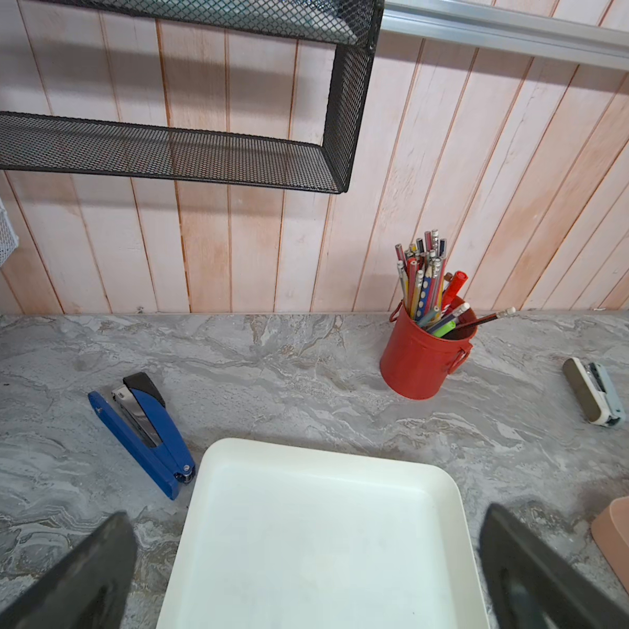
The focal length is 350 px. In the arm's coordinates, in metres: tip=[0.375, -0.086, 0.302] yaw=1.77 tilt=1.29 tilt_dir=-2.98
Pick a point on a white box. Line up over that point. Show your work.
White box: pixel (204, 462)
Going straight down, the gripper lands: below the image
Offset right in the image ≈ -0.074 m
Offset up in the image ≈ 0.132 m
Image right, in the arm's axes = (cos(yaw), sin(yaw)) = (cos(1.77), sin(1.77)) = (-0.198, 0.980)
Image up, in the arm's axes = (-sin(yaw), cos(yaw)) = (-0.980, -0.198)
Move = offset right × image right + offset up × image up = -0.074 × (-0.198, 0.980) + 0.132 × (-0.980, -0.198) = (-0.115, -0.099) m
Goal = tip + move = (0.375, -0.086) + (-0.115, -0.099) = (0.260, -0.185) m
Length of the move = √((-0.115)² + (-0.099)²) = 0.152 m
Lined up to begin with (within 0.02 m)? 0.152 ≥ 0.02, so no
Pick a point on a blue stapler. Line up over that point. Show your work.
Blue stapler: pixel (144, 431)
Going straight down, the gripper lands: below the image
Offset right in the image ≈ -0.147 m
Offset up in the image ≈ 0.170 m
Image right, in the arm's axes = (cos(yaw), sin(yaw)) = (cos(1.77), sin(1.77)) = (-0.198, 0.980)
Image up, in the arm's axes = (-sin(yaw), cos(yaw)) = (-0.980, -0.198)
Move = offset right × image right + offset up × image up = -0.147 × (-0.198, 0.980) + 0.170 × (-0.980, -0.198) = (-0.137, -0.178) m
Goal = tip + move = (0.375, -0.086) + (-0.137, -0.178) = (0.238, -0.264) m
Length of the move = √((-0.137)² + (-0.178)²) = 0.225 m
Lined up to begin with (within 0.02 m)? 0.225 ≥ 0.02, so no
